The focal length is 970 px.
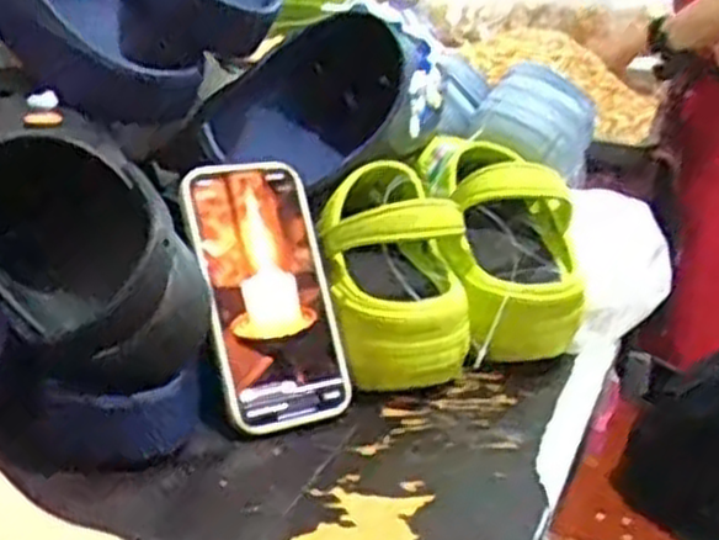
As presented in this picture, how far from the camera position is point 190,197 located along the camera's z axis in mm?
593

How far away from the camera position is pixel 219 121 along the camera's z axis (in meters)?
0.749

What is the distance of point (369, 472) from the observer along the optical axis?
563 millimetres

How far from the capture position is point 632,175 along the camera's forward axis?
53.58 inches

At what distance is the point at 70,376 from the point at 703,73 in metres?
1.248

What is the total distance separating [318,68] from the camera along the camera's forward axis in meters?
0.711

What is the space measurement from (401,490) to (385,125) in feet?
1.002

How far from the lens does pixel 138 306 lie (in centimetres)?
53.5

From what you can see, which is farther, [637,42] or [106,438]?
[637,42]

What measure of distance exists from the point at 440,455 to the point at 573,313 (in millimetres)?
156

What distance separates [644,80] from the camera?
5.043 ft

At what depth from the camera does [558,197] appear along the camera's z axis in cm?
68.4

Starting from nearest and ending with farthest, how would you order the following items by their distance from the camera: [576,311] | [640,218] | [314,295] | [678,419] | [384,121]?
1. [314,295]
2. [576,311]
3. [384,121]
4. [640,218]
5. [678,419]

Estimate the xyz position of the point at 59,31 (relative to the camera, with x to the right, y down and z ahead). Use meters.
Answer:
(-0.181, -0.144, 0.591)

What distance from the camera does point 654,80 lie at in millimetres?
1560

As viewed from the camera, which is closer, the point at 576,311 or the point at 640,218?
the point at 576,311

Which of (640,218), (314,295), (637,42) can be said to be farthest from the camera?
(637,42)

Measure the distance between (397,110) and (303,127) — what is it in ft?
0.241

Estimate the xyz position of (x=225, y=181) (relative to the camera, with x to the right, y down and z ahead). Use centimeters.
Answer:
(-8.3, -5.5, 61.0)

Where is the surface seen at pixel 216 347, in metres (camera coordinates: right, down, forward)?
(-0.084, 0.045, 0.575)

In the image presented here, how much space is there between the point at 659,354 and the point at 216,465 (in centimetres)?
121.2

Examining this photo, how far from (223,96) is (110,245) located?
0.734ft

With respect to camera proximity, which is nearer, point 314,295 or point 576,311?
point 314,295
